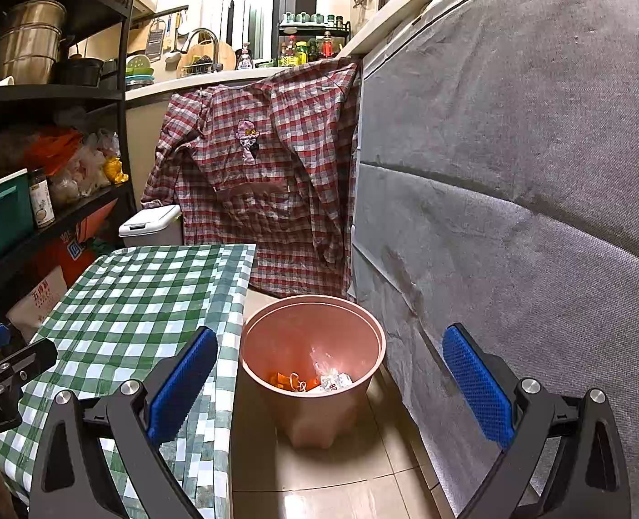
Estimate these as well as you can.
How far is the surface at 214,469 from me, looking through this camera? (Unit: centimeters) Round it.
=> The surface at 214,469 sits 21 centimeters from the camera.
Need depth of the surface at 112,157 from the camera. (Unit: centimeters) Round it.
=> The camera sees the surface at 112,157 at a depth of 82 centimeters.
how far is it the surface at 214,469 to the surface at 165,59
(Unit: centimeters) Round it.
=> The surface at 214,469 and the surface at 165,59 are 184 centimeters apart.
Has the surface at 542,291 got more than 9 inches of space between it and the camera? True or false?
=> False
